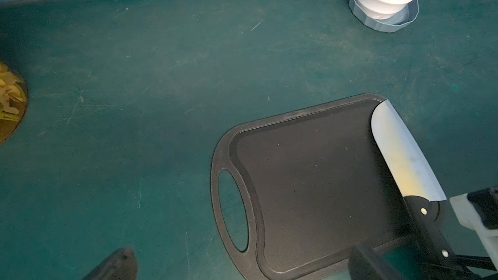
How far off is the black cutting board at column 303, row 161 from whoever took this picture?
30.9 cm

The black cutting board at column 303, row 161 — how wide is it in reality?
24.9 cm

